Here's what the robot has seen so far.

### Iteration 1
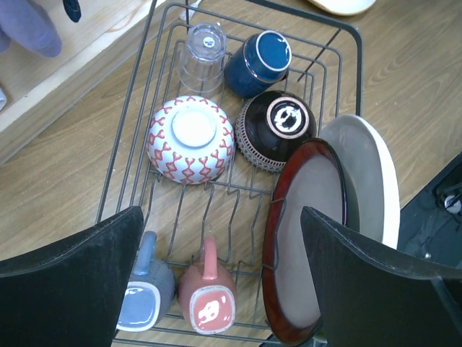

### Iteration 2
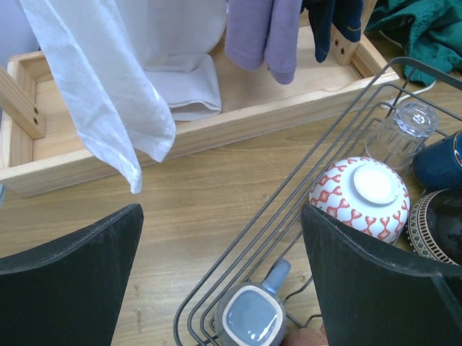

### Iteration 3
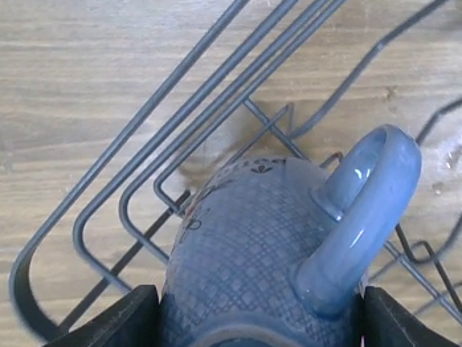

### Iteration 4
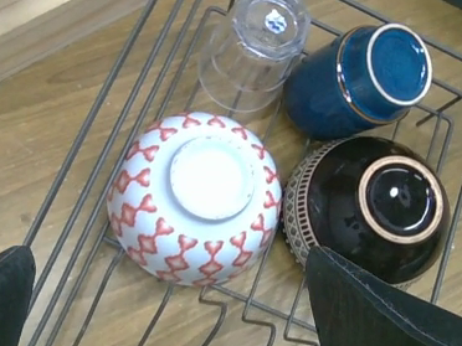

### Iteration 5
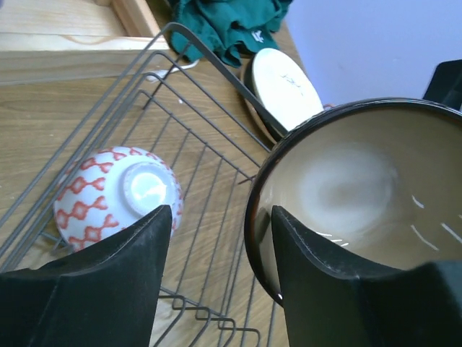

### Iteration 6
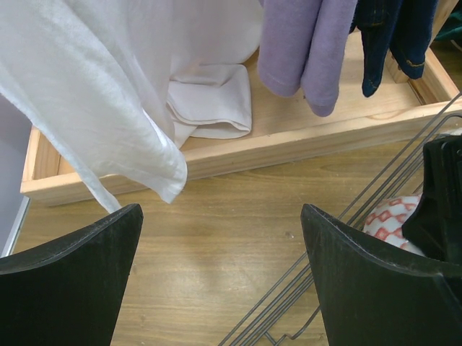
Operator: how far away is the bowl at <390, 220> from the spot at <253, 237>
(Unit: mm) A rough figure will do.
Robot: 151 mm
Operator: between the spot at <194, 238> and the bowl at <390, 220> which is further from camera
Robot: the spot at <194, 238>
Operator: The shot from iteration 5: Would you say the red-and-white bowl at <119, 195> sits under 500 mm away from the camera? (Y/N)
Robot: Y
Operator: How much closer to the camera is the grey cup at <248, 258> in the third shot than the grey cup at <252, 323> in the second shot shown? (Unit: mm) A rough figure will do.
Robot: 86 mm
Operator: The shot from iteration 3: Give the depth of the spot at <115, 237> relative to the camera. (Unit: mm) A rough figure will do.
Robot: 284 mm
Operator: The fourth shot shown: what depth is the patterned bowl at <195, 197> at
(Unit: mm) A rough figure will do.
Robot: 270 mm
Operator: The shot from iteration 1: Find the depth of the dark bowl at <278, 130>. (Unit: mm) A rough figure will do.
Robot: 336 mm
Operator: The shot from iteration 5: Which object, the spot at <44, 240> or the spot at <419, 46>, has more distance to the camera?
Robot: the spot at <419, 46>
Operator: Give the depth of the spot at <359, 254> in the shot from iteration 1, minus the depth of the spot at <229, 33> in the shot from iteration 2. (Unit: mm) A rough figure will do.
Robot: -235 mm
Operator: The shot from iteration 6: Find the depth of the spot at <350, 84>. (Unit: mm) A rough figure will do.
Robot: 432 mm
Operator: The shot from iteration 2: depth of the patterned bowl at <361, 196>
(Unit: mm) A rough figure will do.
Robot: 297 mm
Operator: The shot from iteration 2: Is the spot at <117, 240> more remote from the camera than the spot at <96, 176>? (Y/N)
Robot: N
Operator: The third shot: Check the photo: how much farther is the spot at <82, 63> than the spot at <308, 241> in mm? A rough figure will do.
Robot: 124 mm
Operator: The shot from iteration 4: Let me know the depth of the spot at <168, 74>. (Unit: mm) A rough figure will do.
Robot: 375 mm
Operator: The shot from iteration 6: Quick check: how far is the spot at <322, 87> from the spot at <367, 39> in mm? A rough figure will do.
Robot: 51 mm
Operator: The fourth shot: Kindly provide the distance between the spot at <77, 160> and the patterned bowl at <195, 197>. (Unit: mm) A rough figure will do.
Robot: 117 mm
